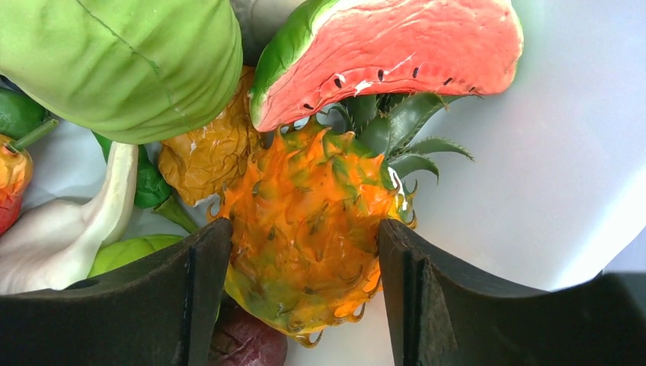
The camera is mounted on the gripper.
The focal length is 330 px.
**For alignment with the cabbage at [126, 64], what lateral step should the arm take? Roughly is fine.**
left by 5 cm

**How far does the TCP still need to travel forward to reach the level of the watermelon slice at [353, 47]? Roughly is fine.**
6 cm

**Checking: how far is the cabbage at [126, 64] from my camera right now? Roughly is fine.**
10 cm

**How far do the fingertips need to slide left or right to match up with the watermelon slice at [353, 47]? Roughly is fine.**
right by 2 cm

**I want to know the distance between the gripper fingertips and the pineapple at [317, 191]. Roughly is fine.**
2 cm

